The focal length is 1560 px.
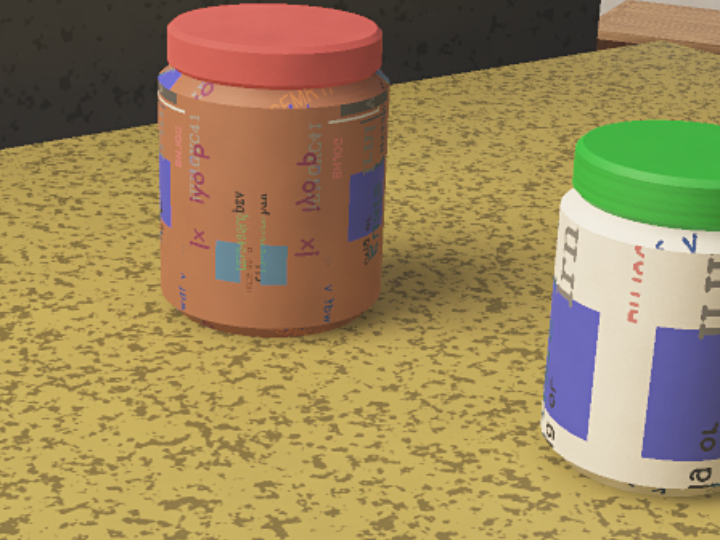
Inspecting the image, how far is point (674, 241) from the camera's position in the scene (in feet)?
1.430

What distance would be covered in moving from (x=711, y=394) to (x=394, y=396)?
0.389 ft

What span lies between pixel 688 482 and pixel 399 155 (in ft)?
1.199

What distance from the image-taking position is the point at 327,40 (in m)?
0.543

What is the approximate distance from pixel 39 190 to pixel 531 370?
0.278 meters

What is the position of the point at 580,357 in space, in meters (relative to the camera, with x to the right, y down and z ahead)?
(0.066, 0.026, 0.461)

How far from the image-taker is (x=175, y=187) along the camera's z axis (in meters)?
0.560

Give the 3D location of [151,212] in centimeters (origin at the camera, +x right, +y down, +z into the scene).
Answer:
(-9.3, -2.5, 69.6)

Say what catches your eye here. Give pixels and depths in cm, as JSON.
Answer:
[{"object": "jar", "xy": [672, 306], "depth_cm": 44.0}]

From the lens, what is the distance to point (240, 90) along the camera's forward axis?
0.537 metres

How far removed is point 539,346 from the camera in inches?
22.49

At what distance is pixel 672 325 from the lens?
1.450ft

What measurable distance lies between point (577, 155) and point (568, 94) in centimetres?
47.8

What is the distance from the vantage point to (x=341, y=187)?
1.812 ft

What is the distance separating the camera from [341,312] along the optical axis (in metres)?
0.571
